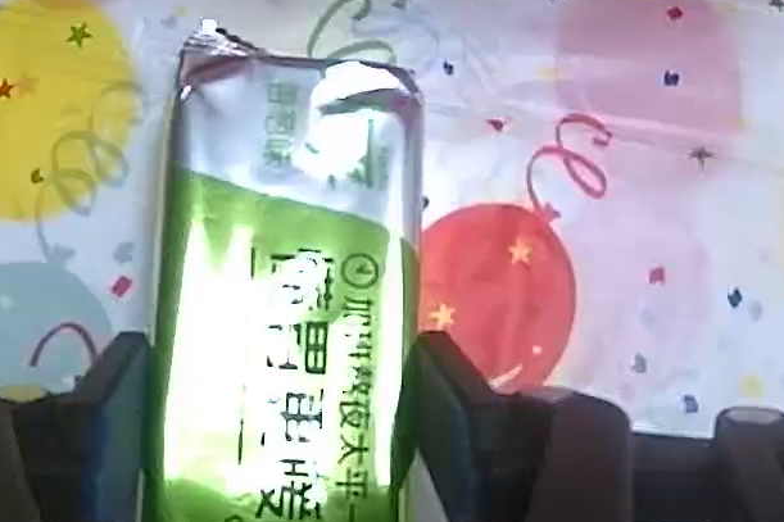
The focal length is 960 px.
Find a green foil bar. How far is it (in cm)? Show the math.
Pixel: (275, 476)
Endpoints: (157, 321), (412, 335)
Span in pixels = √((412 − 157)² + (335 − 321)²) = 255 px
True span ≈ 3.8 cm
Depth = focal length × true span ÷ span in pixels = 960 × 3.8 ÷ 255 = 14.3 cm
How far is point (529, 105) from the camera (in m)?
0.19
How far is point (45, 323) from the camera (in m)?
0.17
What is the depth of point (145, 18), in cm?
19.9
